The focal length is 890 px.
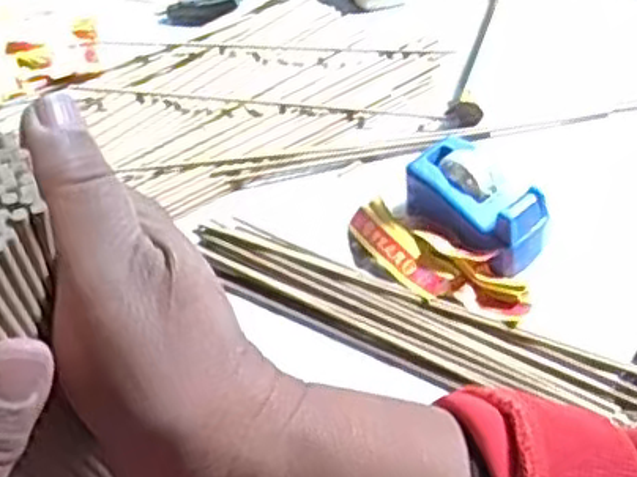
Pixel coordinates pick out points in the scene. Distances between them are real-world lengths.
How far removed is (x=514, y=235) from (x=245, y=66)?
1.044 ft

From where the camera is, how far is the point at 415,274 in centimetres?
58.6

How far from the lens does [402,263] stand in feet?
1.941

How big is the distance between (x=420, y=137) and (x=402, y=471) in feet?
1.579

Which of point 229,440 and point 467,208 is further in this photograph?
point 467,208

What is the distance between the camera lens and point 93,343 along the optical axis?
0.230m

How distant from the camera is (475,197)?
588mm

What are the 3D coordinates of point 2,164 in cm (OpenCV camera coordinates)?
(-7.5, -1.8, 23.3)

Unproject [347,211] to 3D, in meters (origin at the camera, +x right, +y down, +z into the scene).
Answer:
(0.023, -0.019, 0.650)

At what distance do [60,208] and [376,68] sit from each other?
21.69 inches

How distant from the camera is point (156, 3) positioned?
34.27 inches

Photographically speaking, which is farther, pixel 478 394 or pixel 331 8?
pixel 331 8

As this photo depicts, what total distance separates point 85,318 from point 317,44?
23.81 inches

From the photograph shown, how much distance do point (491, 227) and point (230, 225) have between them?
0.619ft

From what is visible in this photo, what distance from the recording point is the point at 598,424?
265mm

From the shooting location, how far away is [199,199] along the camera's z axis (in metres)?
0.672

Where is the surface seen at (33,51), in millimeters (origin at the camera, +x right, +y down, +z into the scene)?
(-244, -166, 835)

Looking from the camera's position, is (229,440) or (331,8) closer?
(229,440)

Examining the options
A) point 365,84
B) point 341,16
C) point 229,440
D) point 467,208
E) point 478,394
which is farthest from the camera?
point 341,16

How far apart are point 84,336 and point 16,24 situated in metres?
0.703

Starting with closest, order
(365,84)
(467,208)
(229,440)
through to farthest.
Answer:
1. (229,440)
2. (467,208)
3. (365,84)

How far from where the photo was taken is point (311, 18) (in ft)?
2.722

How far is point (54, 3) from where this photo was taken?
0.885 m
